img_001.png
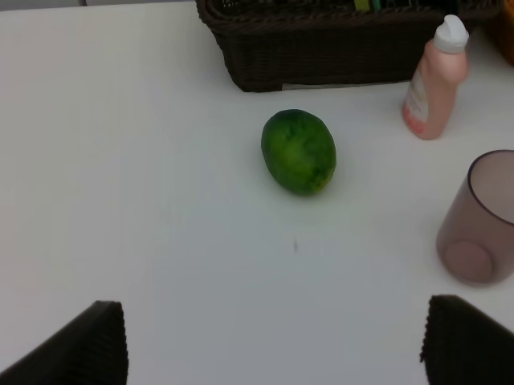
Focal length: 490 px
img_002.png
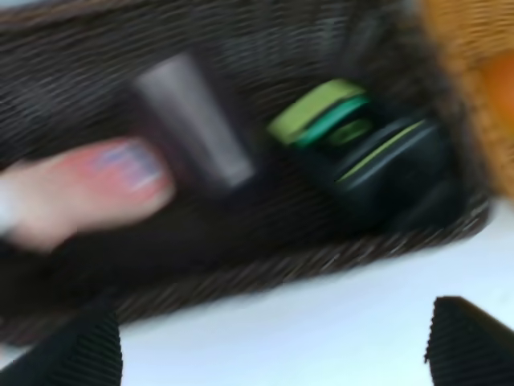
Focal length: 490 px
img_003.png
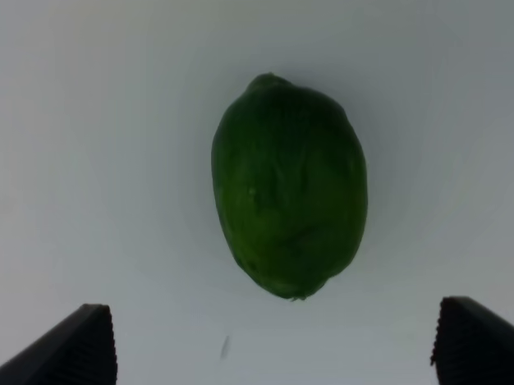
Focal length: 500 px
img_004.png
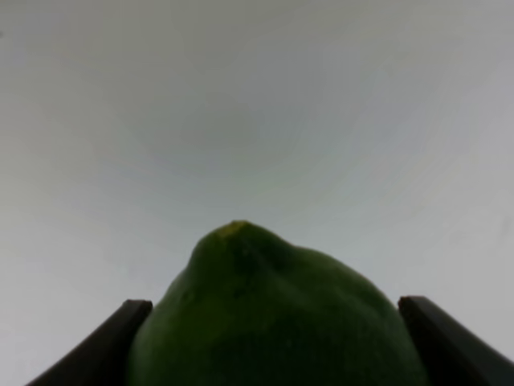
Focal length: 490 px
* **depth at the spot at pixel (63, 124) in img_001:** 50.5 cm
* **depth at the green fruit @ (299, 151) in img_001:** 42.1 cm
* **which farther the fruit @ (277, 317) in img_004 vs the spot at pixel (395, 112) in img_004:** the spot at pixel (395, 112) in img_004
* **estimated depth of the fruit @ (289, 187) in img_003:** 16.0 cm
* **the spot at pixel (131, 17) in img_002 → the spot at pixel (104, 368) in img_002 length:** 22.9 cm
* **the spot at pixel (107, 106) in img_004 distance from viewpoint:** 17.1 cm
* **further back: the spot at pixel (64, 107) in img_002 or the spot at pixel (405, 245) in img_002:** the spot at pixel (64, 107) in img_002
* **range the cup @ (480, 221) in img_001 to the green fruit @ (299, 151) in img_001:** 15.5 cm
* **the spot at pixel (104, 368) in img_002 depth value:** 11.1 cm
